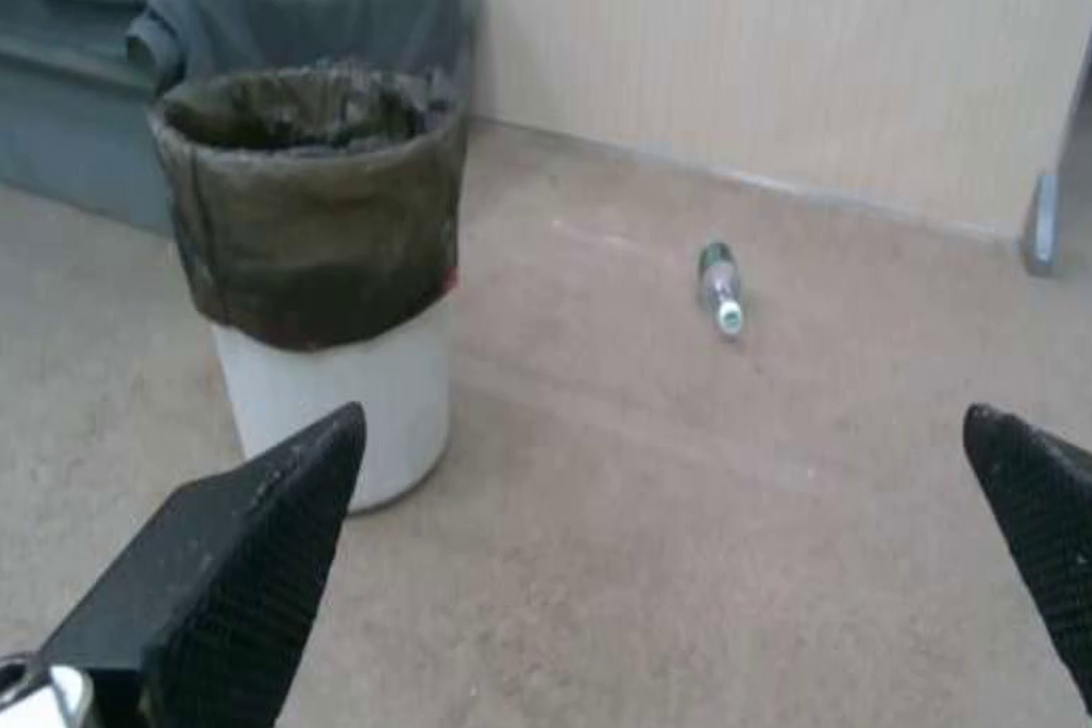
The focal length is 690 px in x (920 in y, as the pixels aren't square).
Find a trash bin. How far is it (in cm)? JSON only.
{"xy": [315, 177], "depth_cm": 48.9}
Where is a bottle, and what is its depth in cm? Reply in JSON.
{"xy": [719, 283], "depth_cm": 95.9}
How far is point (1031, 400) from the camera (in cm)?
83.9
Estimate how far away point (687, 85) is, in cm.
148.0
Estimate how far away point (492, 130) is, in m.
1.594
